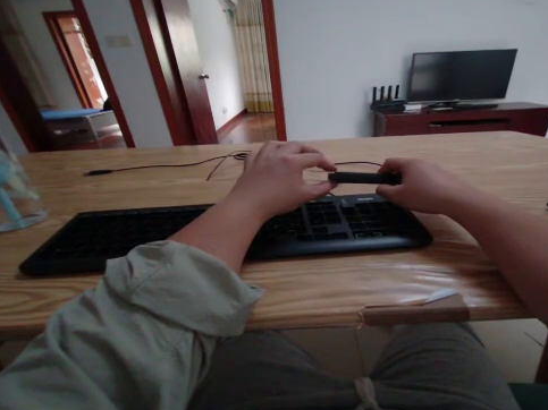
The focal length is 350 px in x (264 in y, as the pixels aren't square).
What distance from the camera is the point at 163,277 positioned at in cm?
24.1

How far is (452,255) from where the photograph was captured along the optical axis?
340 mm

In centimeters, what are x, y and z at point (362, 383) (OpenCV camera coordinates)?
(11.6, 30.4, 43.5)

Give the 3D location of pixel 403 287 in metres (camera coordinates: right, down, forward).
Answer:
(0.114, 0.096, 0.296)

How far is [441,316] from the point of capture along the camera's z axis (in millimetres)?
272

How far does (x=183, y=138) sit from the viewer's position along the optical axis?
295.6 centimetres

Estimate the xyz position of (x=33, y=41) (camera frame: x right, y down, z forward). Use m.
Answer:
(-3.650, -3.309, 5.769)

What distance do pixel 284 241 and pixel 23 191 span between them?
356 millimetres

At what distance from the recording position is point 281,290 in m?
0.304

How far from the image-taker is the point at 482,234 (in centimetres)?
29.4

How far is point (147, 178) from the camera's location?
67.7 centimetres

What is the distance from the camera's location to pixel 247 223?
1.073 feet

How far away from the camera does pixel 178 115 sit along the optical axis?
290.7cm
